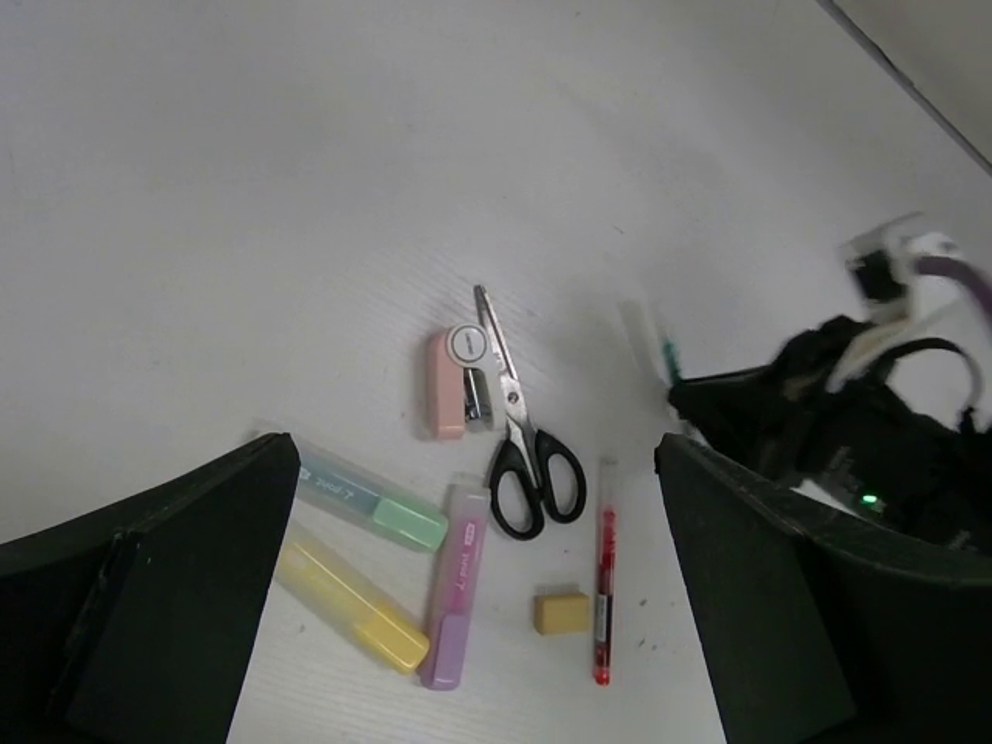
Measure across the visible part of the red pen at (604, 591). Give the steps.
Actual size ≈ 14.6 cm
Edge pixels: (601, 685), (609, 458)
Size in pixels = √((609 - 601)² + (685 - 458)²) = 227 px
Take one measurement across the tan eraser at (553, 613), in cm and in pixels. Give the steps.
Actual size ≈ 3.5 cm
Edge pixels: (534, 615), (589, 611)
Size in pixels = √((589 - 534)² + (615 - 611)²) = 55 px
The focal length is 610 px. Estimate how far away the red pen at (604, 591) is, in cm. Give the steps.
Depth = focal length · actual size / size in pixels = 610 · 14.6 / 227 = 39.2 cm
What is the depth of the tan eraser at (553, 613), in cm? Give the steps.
Depth = focal length · actual size / size in pixels = 610 · 3.5 / 55 = 38.8 cm
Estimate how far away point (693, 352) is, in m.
0.429
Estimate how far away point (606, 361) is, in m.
0.403
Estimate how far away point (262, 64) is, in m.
0.330
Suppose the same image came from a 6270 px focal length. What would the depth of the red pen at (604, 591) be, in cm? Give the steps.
Depth = focal length · actual size / size in pixels = 6270 · 14.6 / 227 = 403.3 cm
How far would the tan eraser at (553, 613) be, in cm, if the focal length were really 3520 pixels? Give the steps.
Depth = focal length · actual size / size in pixels = 3520 · 3.5 / 55 = 224.0 cm
